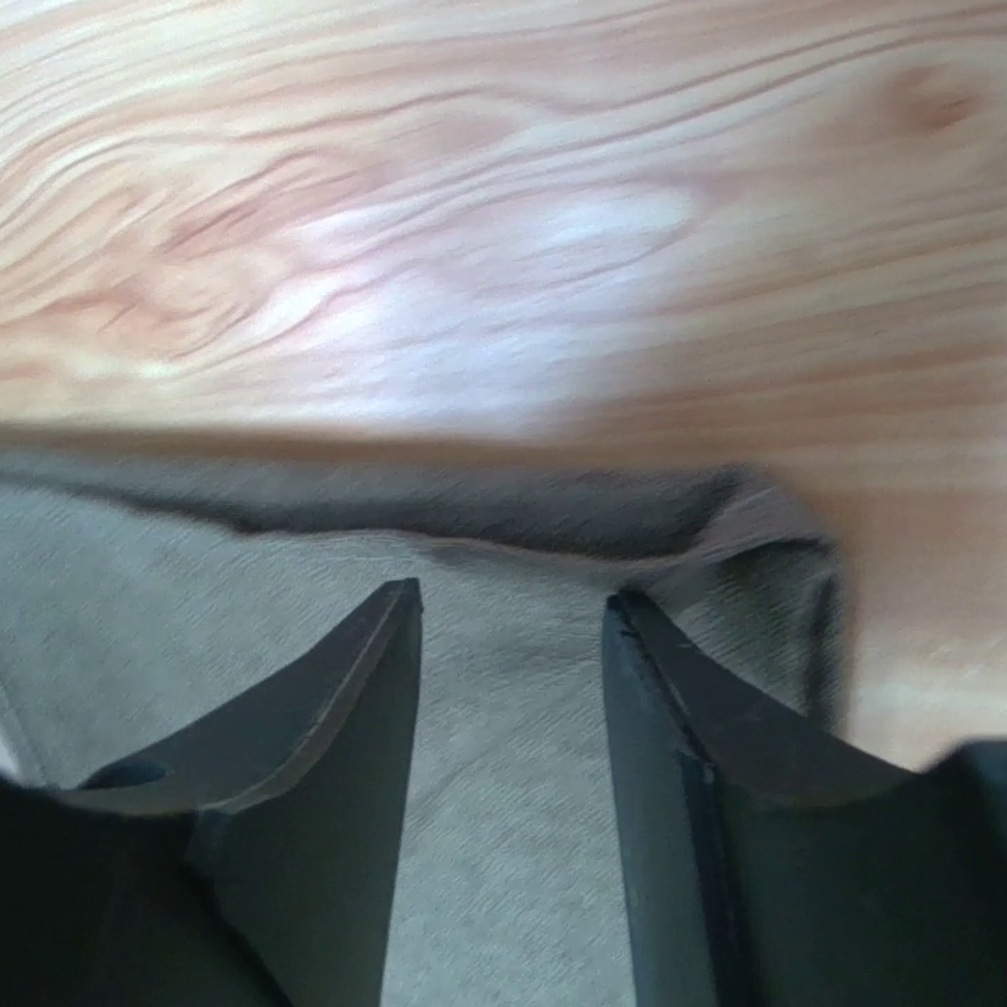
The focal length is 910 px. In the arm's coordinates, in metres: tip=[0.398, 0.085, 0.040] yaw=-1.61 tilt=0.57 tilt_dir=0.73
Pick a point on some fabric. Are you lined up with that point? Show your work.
Fabric: pixel (139, 575)
Where the gripper would land: (544, 556)
Offset right in the picture ≈ -0.110 m
Offset up in the picture ≈ -0.033 m
Picture right, in the arm's axes = (cos(yaw), sin(yaw)) = (cos(-1.61), sin(-1.61)) = (-0.039, -0.999)
Picture up, in the arm's axes = (-sin(yaw), cos(yaw)) = (0.999, -0.039)
Move = offset right × picture right + offset up × picture up = -0.110 × (-0.039, -0.999) + (-0.033) × (0.999, -0.039) = (-0.029, 0.111) m
New position = tip + move = (0.398, 0.085) + (-0.029, 0.111) = (0.369, 0.196) m
Distance to move = √((-0.029)² + 0.111²) = 0.115 m
Lined up (within 0.02 m)? 0.115 ≥ 0.02, so no
